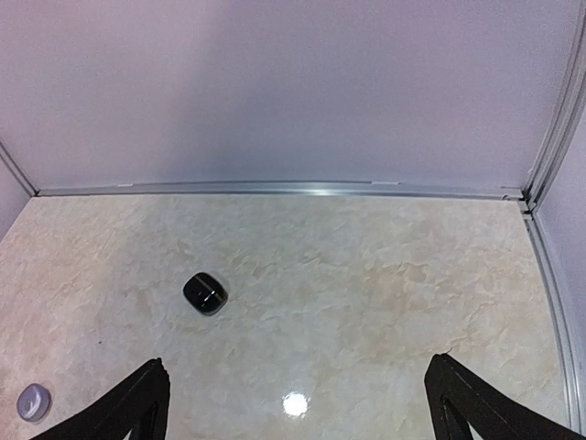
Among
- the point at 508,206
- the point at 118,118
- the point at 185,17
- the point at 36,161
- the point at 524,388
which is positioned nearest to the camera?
the point at 524,388

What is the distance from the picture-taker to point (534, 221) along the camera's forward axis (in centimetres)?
40.0

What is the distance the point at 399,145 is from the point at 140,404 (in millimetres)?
446

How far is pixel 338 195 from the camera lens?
47.5cm

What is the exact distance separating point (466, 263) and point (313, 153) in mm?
275

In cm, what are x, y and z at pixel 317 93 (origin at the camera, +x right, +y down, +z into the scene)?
(3.0, -16.8, 39.6)

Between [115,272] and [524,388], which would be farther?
[115,272]

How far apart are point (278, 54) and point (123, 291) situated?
0.398 meters

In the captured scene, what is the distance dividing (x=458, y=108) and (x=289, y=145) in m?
0.255

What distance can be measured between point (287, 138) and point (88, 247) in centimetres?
40.4

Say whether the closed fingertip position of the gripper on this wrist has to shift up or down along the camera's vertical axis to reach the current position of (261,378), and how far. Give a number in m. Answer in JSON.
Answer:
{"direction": "down", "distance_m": 0.121}

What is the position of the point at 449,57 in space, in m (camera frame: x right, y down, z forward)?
(0.192, -0.201, 0.321)

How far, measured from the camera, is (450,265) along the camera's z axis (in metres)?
0.364

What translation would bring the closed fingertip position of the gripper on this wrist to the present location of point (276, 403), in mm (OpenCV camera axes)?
(-21, 141, 195)

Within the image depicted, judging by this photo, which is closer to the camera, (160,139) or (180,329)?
(180,329)

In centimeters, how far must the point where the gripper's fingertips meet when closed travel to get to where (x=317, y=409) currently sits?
23.4

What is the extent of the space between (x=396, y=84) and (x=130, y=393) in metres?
0.411

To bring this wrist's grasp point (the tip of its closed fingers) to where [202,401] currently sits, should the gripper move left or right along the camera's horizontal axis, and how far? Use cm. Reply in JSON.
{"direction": "left", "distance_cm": 10.3}

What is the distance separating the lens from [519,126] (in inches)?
14.40

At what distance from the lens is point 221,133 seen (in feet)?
1.544

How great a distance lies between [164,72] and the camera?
396 mm

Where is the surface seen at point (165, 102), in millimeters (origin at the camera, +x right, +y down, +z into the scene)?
(-201, -181, 436)

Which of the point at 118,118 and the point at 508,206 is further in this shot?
the point at 118,118

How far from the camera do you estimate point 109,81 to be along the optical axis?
1.353 ft

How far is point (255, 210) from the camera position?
480 mm

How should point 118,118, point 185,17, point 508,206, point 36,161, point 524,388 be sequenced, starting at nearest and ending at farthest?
point 524,388, point 185,17, point 508,206, point 118,118, point 36,161

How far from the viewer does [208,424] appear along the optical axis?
0.911 feet
